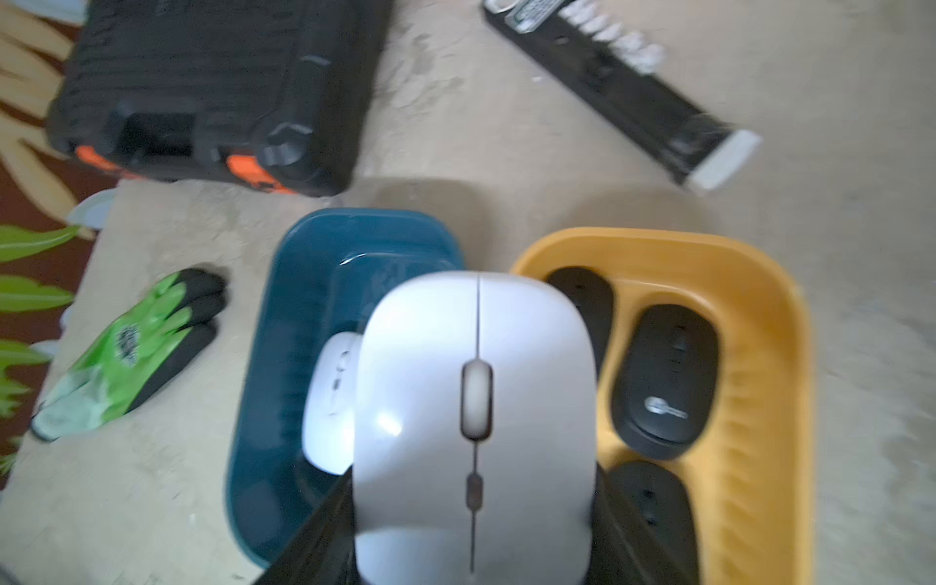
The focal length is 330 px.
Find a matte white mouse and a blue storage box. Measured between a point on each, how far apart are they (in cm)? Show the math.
Matte white mouse: pixel (473, 478), depth: about 7.2 cm
Blue storage box: pixel (349, 252), depth: about 30.8 cm
Offset across the image: about 13.2 cm
Depth offset = 30.8 - 7.2 = 23.6 cm
Straight-line distance = sqrt(offset across the image^2 + depth offset^2) = sqrt(13.2^2 + 23.6^2) = 27.0 cm
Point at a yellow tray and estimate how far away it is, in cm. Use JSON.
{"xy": [746, 468], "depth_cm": 21.2}
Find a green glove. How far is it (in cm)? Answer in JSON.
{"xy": [161, 334], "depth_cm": 34.2}
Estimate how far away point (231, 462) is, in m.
0.240
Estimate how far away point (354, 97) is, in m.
0.314
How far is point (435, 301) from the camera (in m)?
0.074
